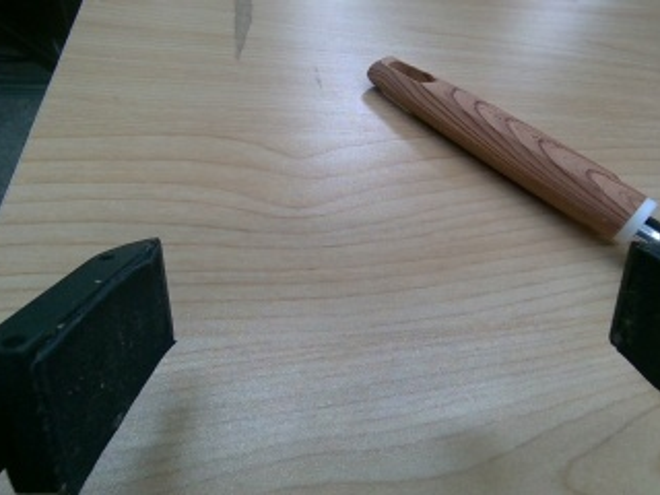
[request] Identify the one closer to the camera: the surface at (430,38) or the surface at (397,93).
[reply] The surface at (397,93)
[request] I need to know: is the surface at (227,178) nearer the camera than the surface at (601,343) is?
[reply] Nope
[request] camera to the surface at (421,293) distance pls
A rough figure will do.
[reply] 5 inches
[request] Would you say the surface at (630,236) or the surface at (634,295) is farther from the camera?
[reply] The surface at (630,236)
